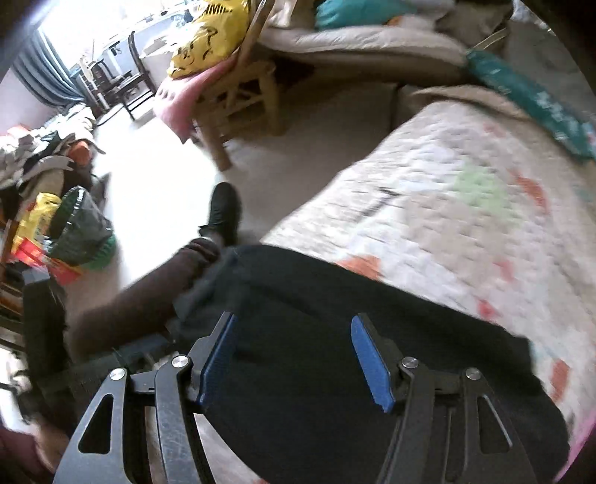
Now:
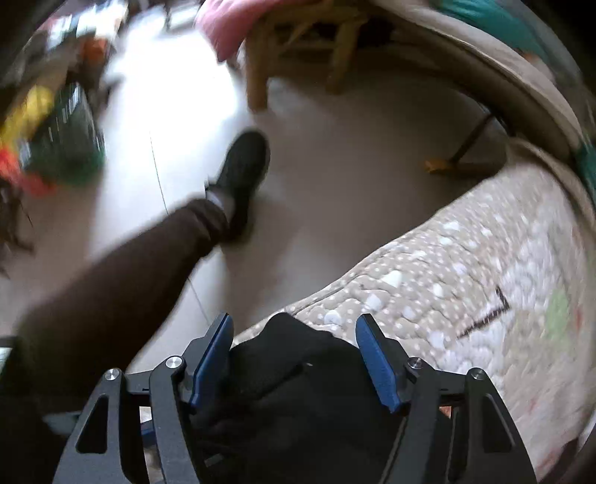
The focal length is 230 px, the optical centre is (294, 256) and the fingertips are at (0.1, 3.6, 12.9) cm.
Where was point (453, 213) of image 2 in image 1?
[349, 168]
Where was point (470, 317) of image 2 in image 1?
[357, 211]
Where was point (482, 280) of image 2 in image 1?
[366, 189]
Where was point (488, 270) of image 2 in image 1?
[372, 182]
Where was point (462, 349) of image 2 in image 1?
[355, 230]
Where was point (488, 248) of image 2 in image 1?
[370, 171]
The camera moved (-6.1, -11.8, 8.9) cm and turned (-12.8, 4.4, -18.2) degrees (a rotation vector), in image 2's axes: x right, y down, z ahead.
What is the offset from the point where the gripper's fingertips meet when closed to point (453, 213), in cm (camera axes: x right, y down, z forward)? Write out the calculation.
Match in image 1: (349, 168)
Lens distortion: noticeable, but triangulation still works here
Without the rotation = (349, 168) rotated by (12.8, -4.4, 18.2) degrees = (371, 128)
Disparity in y = 128 − 213 = -85 px
Pixels from centre = 128 − 256 = -128 px
Depth = (focal length × move down − pixels from centre × move ahead) ÷ disparity = (230 × (-11.8) − (-128) × 8.9) ÷ (-85) = (-2714 − (-1139.2)) ÷ (-85) = -1574.8 ÷ (-85) = 18.5 cm
Right of the camera ≈ 15.7 cm
Down from the camera ≈ -4.3 cm
From the fingertips = (right, down, depth) − fingertips = (15.7, -4.3, 18.5) − (0.1, 3.6, 12.9) = (15.6, -7.9, 5.6) cm
Would the fingertips close on that exact spot? no
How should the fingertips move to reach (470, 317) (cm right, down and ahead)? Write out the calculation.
Match in image 1: (357, 211)
Lens distortion: too large to triangulate
Estimated depth ≈ 12.5 cm
Right of the camera ≈ 12.6 cm
Down from the camera ≈ 4.4 cm
From the fingertips = (right, down, depth) − fingertips = (12.6, 4.4, 12.5) − (0.1, 3.6, 12.9) = (12.5, 0.8, -0.4) cm
Would the fingertips close on that exact spot? no
